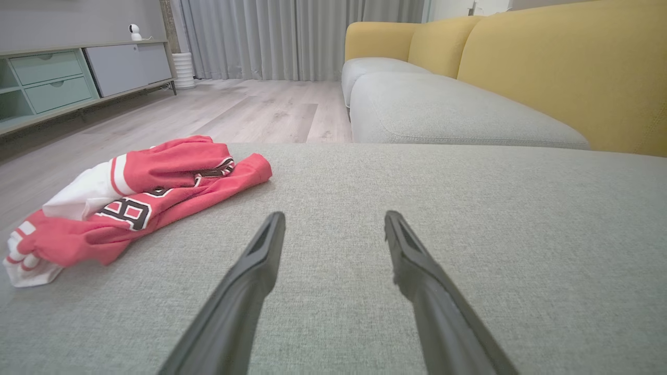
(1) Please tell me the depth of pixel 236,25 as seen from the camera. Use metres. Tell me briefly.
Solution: I'd estimate 3.16 m.
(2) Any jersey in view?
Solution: yes
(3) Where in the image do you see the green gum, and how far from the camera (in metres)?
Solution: This photo doesn't show any green gum.
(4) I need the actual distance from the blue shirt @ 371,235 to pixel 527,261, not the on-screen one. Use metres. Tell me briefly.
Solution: I'd need a view that shows the blue shirt, and this one doesn't.
